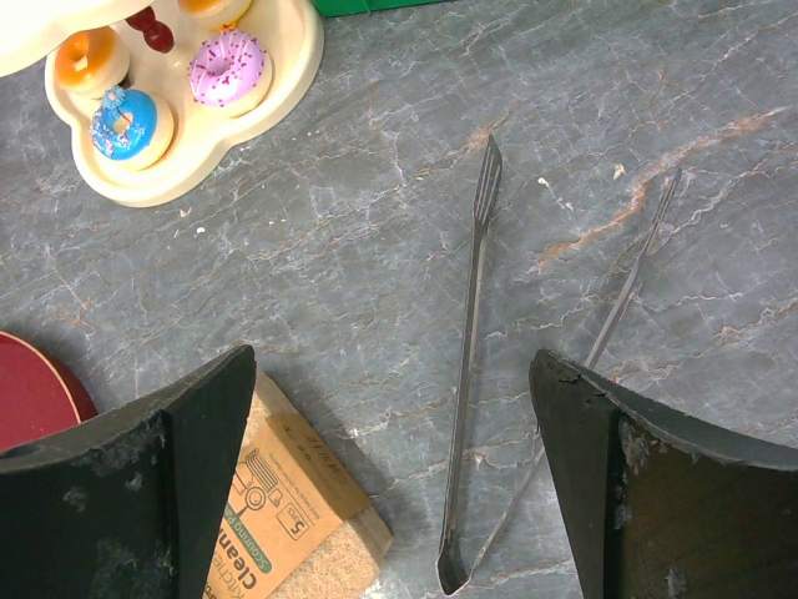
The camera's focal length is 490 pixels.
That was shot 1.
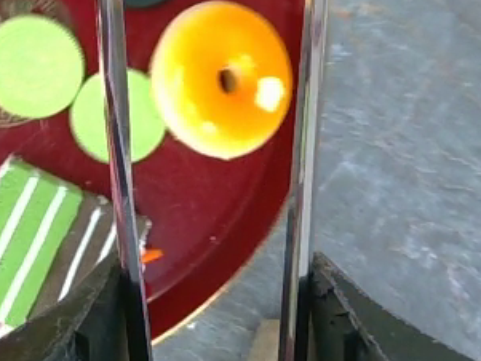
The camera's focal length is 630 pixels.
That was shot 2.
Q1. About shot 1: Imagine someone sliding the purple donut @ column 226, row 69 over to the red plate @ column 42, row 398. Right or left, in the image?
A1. Left.

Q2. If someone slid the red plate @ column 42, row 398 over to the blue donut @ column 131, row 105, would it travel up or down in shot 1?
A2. Up.

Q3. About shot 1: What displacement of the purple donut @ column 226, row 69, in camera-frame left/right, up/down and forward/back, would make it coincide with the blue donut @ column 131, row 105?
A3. Left by 83 mm, then down by 22 mm, then forward by 15 mm.

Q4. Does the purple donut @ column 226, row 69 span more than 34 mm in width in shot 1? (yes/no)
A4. Yes.

